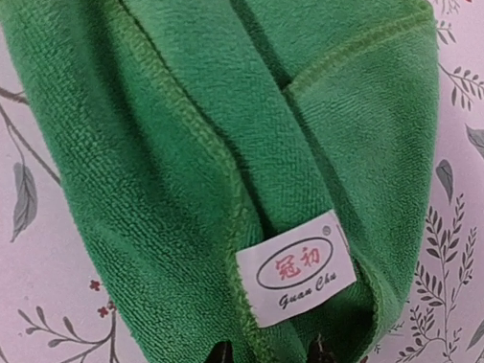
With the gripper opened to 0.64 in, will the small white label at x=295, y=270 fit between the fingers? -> Nope.
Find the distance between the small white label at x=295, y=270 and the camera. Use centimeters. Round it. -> 9 cm.
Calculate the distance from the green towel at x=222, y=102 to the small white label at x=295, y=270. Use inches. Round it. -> 2 in.
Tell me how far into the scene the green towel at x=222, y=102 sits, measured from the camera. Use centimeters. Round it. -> 9 cm.
